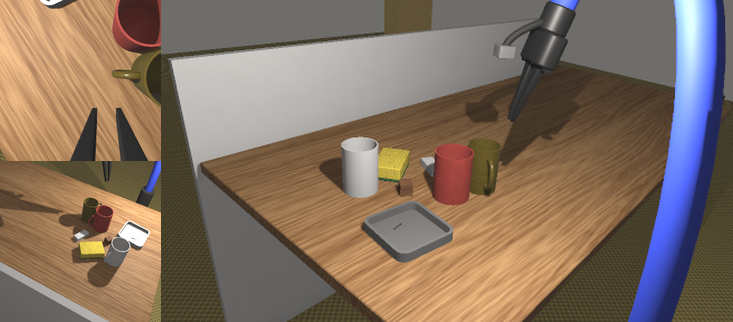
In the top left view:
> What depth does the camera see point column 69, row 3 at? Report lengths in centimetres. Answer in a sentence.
Point column 69, row 3 lies at roughly 32.5 centimetres from the camera.
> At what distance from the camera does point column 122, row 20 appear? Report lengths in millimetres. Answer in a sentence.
Point column 122, row 20 sits 311 millimetres from the camera.
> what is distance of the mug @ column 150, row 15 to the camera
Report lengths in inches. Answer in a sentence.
The camera is separated from the mug @ column 150, row 15 by 11.9 inches.
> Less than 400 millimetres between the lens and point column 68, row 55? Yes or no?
Yes.
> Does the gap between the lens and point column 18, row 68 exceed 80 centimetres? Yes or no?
No.
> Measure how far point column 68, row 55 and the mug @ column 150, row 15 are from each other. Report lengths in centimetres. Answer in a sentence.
The vector from point column 68, row 55 to the mug @ column 150, row 15 has a length of 16.6 centimetres.
